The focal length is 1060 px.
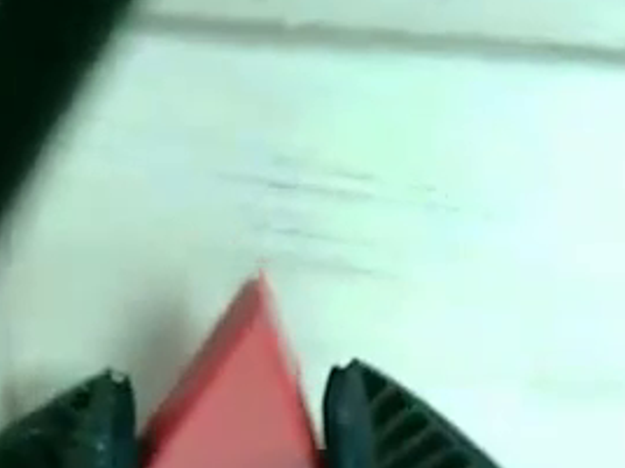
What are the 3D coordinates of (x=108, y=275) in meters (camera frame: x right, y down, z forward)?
(-0.025, 0.005, 0.129)

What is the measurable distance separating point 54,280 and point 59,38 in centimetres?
3.1

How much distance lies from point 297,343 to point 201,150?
0.097ft

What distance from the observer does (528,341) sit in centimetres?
14.3

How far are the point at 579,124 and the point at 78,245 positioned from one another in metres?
0.062

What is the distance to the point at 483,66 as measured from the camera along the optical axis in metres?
0.126

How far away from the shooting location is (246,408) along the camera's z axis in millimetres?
111

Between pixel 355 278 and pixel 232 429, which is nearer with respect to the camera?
pixel 232 429

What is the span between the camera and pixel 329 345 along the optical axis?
13.8 cm

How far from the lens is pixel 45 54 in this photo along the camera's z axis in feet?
0.383

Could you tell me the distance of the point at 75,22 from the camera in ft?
0.379

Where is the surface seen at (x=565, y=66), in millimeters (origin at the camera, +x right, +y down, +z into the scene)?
(29, -20, 127)

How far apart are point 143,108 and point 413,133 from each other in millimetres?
32

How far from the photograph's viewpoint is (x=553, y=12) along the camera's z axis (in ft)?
0.400

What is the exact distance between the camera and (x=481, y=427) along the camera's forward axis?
14.8 cm

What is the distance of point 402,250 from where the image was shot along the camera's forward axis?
134 mm

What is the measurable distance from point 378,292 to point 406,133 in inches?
0.83

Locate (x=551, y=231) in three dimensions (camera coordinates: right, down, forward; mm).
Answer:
(30, 0, 137)

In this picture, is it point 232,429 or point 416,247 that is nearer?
point 232,429
